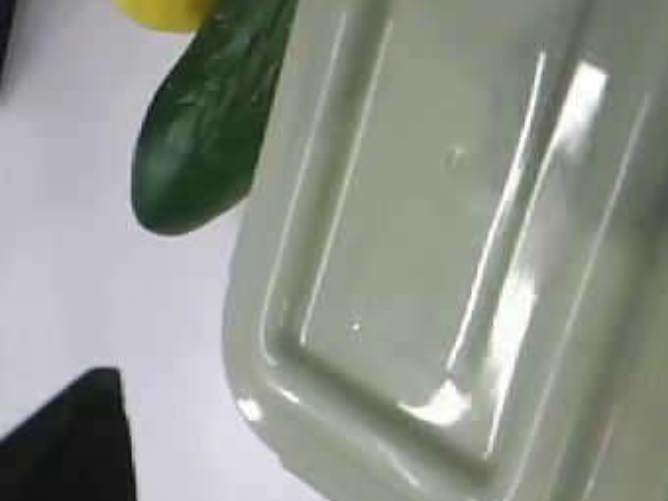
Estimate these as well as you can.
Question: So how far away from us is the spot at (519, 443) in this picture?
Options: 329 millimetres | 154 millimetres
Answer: 154 millimetres

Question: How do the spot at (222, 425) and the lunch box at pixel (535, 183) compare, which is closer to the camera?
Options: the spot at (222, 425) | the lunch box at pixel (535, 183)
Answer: the lunch box at pixel (535, 183)

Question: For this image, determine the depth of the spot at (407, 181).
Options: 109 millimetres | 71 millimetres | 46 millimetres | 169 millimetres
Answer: 169 millimetres

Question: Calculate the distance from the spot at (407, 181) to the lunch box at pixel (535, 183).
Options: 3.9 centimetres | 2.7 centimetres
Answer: 2.7 centimetres

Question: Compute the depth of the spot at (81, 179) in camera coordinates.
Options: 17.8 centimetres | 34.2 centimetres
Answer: 34.2 centimetres

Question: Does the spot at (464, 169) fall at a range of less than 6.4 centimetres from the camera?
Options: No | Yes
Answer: No

